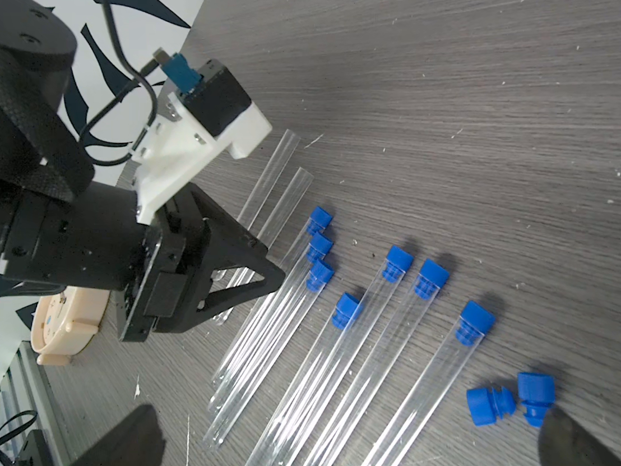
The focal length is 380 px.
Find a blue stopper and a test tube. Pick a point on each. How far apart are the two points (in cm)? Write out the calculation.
Blue stopper: pixel (490, 403), depth ≈ 18.2 cm
Test tube: pixel (352, 407), depth ≈ 24.1 cm
Difference in the image plane ≈ 7.5 cm
Depth difference = 24.1 - 18.2 = 5.9 cm
Distance = sqrt(difference in the image plane^2 + depth difference^2) = sqrt(7.5^2 + 5.9^2) = 9.5 cm
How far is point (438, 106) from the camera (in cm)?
28.3
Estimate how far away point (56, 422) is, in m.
0.472
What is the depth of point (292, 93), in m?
0.415
